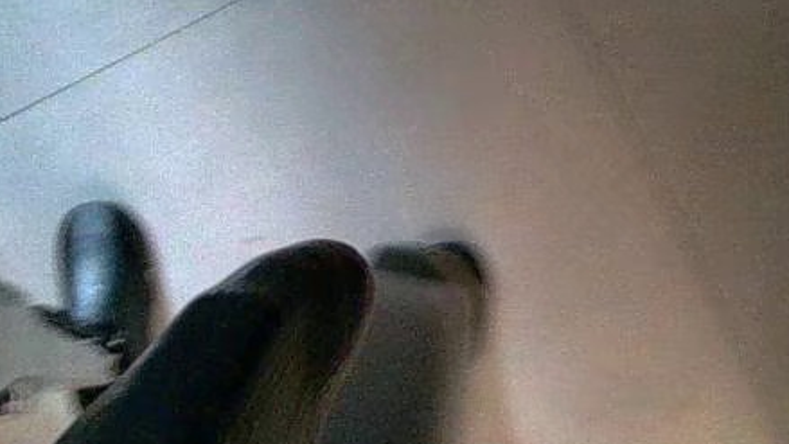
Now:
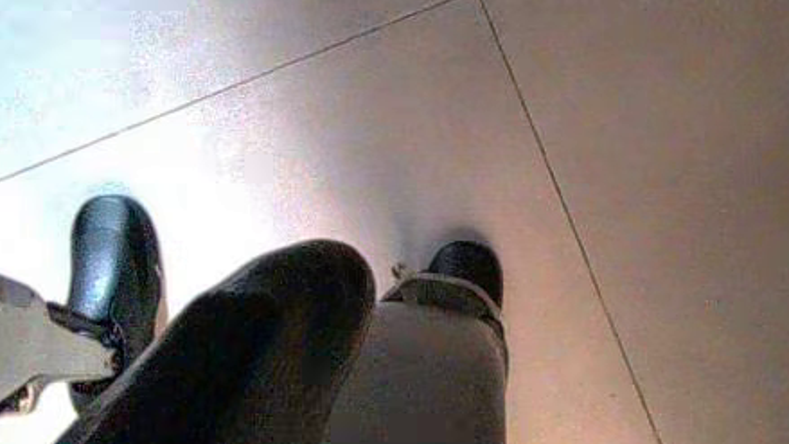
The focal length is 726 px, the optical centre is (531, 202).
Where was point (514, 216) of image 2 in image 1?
[555, 94]
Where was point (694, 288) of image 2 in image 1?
[742, 150]
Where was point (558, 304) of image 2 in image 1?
[607, 179]
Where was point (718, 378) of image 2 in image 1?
[773, 239]
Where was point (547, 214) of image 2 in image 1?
[588, 89]
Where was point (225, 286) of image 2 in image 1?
on the gripper
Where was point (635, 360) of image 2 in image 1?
[689, 229]
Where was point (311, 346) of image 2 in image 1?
on the gripper
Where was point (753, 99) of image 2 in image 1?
out of view
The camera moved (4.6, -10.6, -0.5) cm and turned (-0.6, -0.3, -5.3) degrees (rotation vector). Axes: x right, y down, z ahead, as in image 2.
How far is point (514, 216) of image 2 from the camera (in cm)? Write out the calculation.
Same point in image 1: (555, 94)
Lens distortion: small
With the camera's turn undone = (555, 94) rotated by (0.6, 0.3, 5.3) degrees = (569, 89)
Shift in y = 89 − 216 = -127 px
Pixels from centre = 89 − 202 = -113 px
Depth = (focal length × move down − pixels from centre × move ahead) ÷ shift = (726 × (-10.6) − (-113) × (-0.5)) ÷ (-127) = (-7695.6 − 56.5) ÷ (-127) = -7752.1 ÷ (-127) = 61.0 cm
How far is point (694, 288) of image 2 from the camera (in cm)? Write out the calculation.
Same point in image 1: (742, 150)
Lens distortion: small
With the camera's turn undone = (742, 150) rotated by (0.6, 0.3, 5.3) degrees = (751, 162)
Shift in y = 162 − 288 = -126 px
Pixels from centre = 162 − 202 = -40 px
Depth = (focal length × move down − pixels from centre × move ahead) ÷ shift = (726 × (-10.6) − (-40) × (-0.5)) ÷ (-126) = (-7695.6 − 20) ÷ (-126) = -7715.6 ÷ (-126) = 61.2 cm
